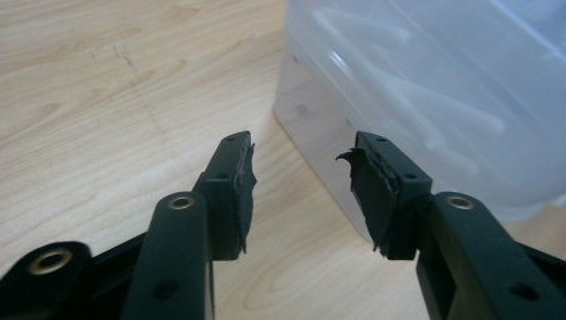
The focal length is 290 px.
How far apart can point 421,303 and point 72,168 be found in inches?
11.50

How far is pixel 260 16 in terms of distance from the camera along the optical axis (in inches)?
13.18

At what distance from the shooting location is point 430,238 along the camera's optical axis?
0.074 metres

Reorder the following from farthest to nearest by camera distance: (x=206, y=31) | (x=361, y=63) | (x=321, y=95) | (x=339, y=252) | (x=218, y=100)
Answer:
(x=206, y=31) → (x=218, y=100) → (x=339, y=252) → (x=321, y=95) → (x=361, y=63)

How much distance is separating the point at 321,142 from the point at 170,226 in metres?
0.174

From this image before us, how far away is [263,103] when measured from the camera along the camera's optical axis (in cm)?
28.2

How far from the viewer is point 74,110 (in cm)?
24.7

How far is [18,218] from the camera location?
0.204 m

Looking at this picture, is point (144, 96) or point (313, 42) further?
point (144, 96)

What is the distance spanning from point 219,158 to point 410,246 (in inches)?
2.50

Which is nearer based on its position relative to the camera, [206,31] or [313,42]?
[313,42]

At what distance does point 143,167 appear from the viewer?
0.235m

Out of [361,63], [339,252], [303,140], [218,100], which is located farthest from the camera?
[218,100]

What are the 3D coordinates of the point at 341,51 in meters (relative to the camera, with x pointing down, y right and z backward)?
(-0.064, 0.035, -0.171)

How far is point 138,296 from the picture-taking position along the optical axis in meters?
0.049

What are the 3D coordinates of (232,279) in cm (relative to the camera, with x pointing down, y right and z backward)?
(8.7, -3.5, -20.9)

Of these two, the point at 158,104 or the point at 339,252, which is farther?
the point at 158,104

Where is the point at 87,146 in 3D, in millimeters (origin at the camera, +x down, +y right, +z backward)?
(-11, -159, -235)

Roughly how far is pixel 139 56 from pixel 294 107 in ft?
0.549

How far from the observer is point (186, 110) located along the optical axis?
26.5 centimetres

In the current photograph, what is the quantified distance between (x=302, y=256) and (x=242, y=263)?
4.6 cm

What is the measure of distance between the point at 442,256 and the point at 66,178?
255 mm

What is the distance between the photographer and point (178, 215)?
0.070 m
